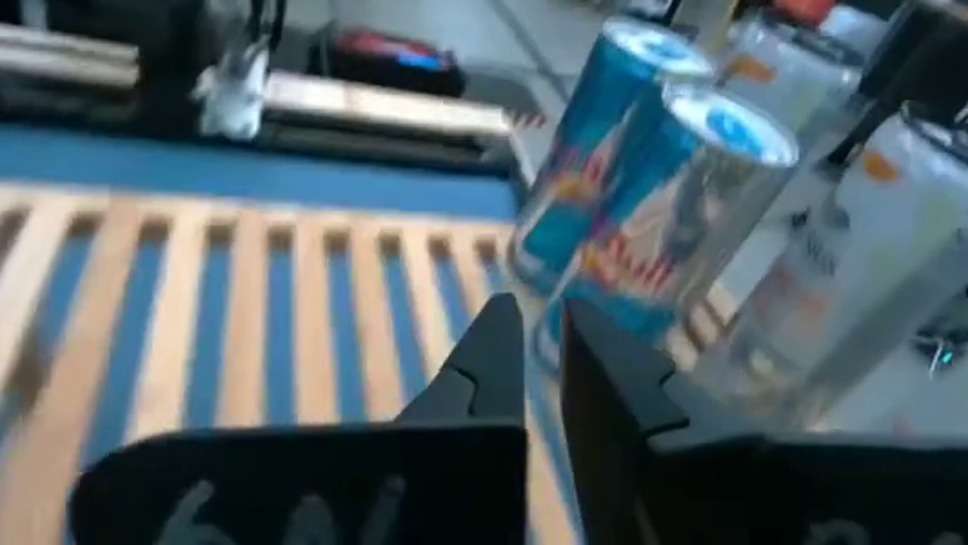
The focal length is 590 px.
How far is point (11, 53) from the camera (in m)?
0.566
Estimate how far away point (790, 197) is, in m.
3.022
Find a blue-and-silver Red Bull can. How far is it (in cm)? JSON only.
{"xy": [642, 57], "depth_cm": 24.1}
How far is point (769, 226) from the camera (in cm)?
271.6
